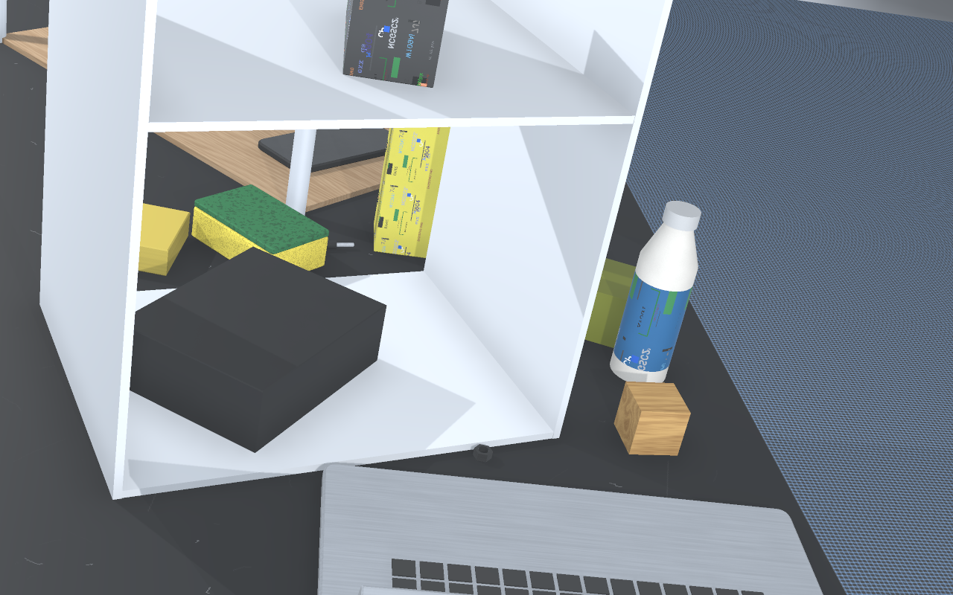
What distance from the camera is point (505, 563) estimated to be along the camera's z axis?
0.943 meters

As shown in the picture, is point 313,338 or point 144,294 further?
point 144,294

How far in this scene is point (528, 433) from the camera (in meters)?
1.094

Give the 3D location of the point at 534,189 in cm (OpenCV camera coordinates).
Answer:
(4.7, -8.7, 110.1)

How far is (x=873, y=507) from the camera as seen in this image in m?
2.696

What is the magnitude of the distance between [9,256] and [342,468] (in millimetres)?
397

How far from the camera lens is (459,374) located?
45.34 inches

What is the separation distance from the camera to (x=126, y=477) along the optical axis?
957 mm

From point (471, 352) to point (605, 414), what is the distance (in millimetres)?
128

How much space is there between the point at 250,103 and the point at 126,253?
122 mm

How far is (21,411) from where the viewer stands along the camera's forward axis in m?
1.011

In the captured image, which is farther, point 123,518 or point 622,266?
point 622,266

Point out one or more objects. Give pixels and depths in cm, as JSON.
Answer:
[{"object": "phone", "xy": [330, 146], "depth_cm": 148.4}, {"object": "bottle", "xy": [658, 297], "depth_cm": 115.9}]

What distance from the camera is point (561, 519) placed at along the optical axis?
997mm

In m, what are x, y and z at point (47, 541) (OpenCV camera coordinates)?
(-0.280, 0.159, 0.897)

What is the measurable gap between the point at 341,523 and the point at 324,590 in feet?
0.230

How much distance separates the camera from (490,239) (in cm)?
117.5

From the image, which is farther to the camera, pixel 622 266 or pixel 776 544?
pixel 622 266
